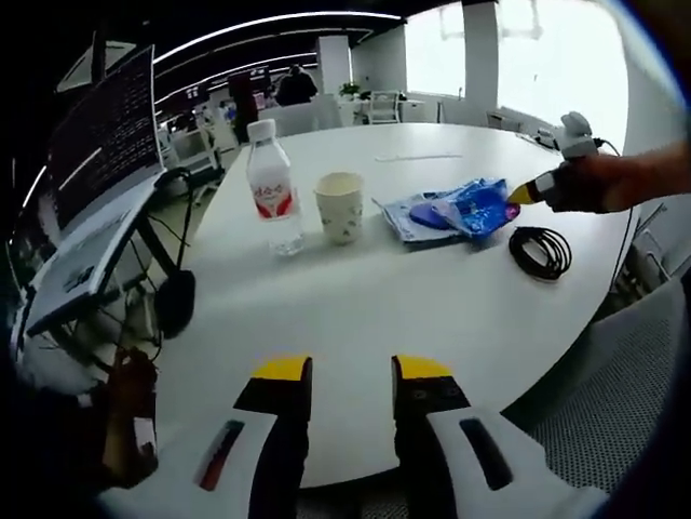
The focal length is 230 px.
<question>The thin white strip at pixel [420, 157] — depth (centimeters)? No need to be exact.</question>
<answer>59</answer>
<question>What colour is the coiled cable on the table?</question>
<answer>The coiled cable is black.</answer>
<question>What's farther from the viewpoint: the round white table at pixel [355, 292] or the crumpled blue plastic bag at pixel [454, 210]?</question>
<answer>crumpled blue plastic bag</answer>
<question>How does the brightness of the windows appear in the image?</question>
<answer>Very bright and overexposed</answer>
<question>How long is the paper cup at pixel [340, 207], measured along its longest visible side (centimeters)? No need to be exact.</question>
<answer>10</answer>
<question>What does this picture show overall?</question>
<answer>A fisheye view of a white table in an office, with a bottle, a paper cup, a blue plastic packet and a coiled cable on it, and gripper jaws in the foreground.</answer>
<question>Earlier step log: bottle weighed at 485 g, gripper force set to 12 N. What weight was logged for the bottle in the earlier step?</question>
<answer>485 g</answer>
